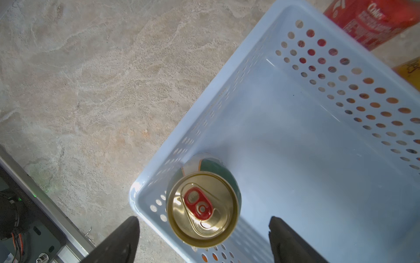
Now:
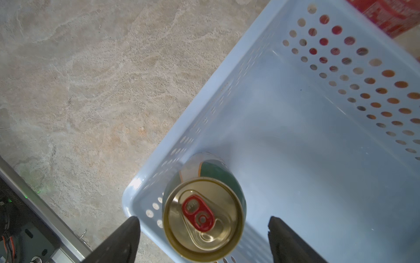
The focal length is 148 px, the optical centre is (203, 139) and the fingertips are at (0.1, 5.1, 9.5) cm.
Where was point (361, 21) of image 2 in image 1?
[342, 36]
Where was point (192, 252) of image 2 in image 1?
[193, 239]
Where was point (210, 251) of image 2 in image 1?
[208, 238]
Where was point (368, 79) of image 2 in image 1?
[352, 86]
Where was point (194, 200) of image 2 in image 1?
[194, 192]
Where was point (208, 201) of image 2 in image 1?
[207, 192]
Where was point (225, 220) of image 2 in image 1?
[222, 210]
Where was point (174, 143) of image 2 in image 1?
[176, 143]
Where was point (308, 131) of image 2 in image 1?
[302, 134]
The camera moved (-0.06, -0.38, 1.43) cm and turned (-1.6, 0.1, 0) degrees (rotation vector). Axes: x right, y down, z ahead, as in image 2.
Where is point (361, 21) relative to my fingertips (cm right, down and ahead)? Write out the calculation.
In image 1: (342, 36)
Lens distortion: small
Corrected for the turn = (342, 36) rotated by (1.6, -0.1, 0) degrees = (344, 30)
Parallax in x = 344 - 361 = -17 px
Pixels from centre = 344 - 203 = 141 px
Depth = (focal length × move right - pixels from centre × move ahead) / parallax = (148 × (-0.06) - 141 × 1.43) / (-17) = (-8.88 - 201.63) / (-17) = -210.51 / (-17) = 12.4 cm
Right of the camera ≈ 13.3 cm
Down from the camera ≈ -9.2 cm
From the fingertips = (right, down, depth) - fingertips = (13.3, -9.2, 12.4) - (0.1, 5.1, 9.5) = (13.2, -14.3, 2.9) cm
Between the fingers? no
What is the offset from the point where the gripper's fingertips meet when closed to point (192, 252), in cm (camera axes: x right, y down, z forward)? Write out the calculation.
In image 1: (193, 239)
Lens distortion: small
Corrected for the turn = (193, 239) rotated by (1.6, -0.1, 0) degrees = (193, 233)
Parallax in y = 233 - 252 = -19 px
Pixels from centre = 233 - 139 = 94 px
Depth = (focal length × move down - pixels from centre × move ahead) / parallax = (148 × (-0.38) - 94 × 1.43) / (-19) = (-56.24 - 134.42) / (-19) = -190.66 / (-19) = 10.0 cm
Right of the camera ≈ -0.7 cm
Down from the camera ≈ 7.1 cm
From the fingertips = (right, down, depth) - fingertips = (-0.7, 7.1, 10.0) - (0.1, 5.1, 9.5) = (-0.8, 2.0, 0.5) cm
Between the fingers? no
